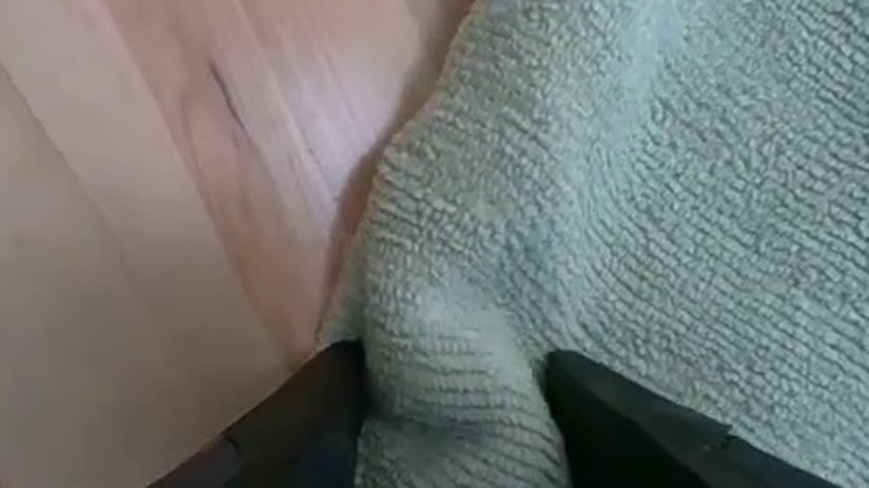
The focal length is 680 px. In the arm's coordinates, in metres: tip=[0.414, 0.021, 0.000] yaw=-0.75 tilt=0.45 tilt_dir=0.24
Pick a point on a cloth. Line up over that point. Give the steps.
Cloth: at (712, 185)
Where the gripper would land: (455, 377)
Error right in the picture: about 0.040 m
Error up in the picture: about 0.030 m
Picture right, in the arm's axes = (cos(yaw), sin(yaw)) = (cos(-0.75), sin(-0.75)) = (0.732, -0.682)
Picture up, in the arm's axes = (-sin(yaw), cos(yaw)) = (0.682, 0.732)
Move = error right * picture right + error up * picture up = 0.040 * (0.732, -0.682) + 0.030 * (0.682, 0.732) = (0.050, -0.005) m
New position = tip + move = (0.414, 0.021) + (0.050, -0.005) = (0.464, 0.016) m
Distance to move = sqrt(0.050^2 + (-0.005)^2) = 0.050 m
Already lined up (within 0.02 m)? 0.050 >= 0.02, so no
